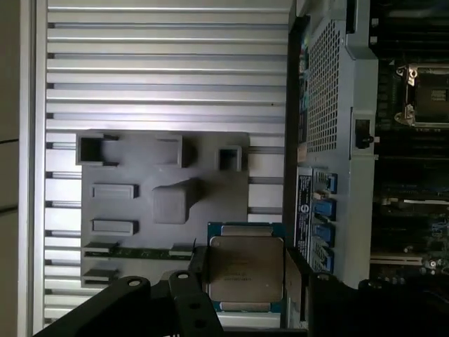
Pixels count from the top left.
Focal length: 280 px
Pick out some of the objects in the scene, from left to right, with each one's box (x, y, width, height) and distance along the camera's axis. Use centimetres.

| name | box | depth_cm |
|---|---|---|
| metal server chassis | [284, 1, 94, 287] | 20.5 |
| cpu socket | [395, 64, 54, 64] | 32.9 |

